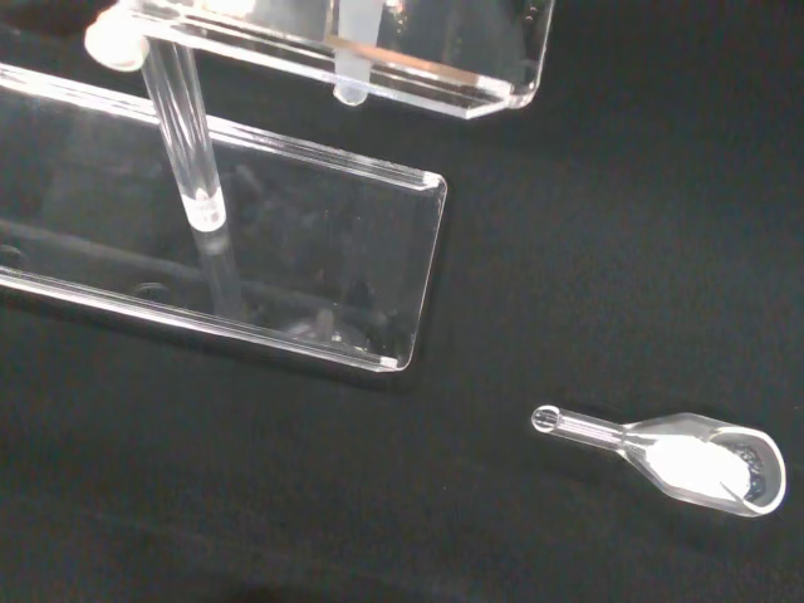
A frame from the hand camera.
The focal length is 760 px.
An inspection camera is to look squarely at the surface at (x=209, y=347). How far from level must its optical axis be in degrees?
90°.
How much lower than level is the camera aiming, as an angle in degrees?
69°.
